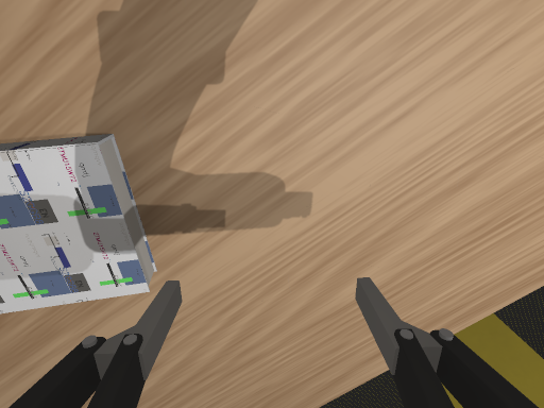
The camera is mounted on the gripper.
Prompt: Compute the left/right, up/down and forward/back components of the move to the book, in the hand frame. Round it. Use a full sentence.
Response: The fingertips will meet the book after a gripper-frame move of 5 inches left, 1 inch up and 2 inches forward.

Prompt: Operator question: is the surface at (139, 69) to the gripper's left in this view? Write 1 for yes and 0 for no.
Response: 1

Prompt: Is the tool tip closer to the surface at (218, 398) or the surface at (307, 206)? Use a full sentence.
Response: Looking at the surface at (218, 398) and the surface at (307, 206), the one closer to the robot's fingers is the surface at (307, 206).

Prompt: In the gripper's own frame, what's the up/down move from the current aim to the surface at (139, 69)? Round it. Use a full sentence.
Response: In the end effector frame, the vertical misalignment between the approach axis and the surface at (139, 69) is 5 inches up.

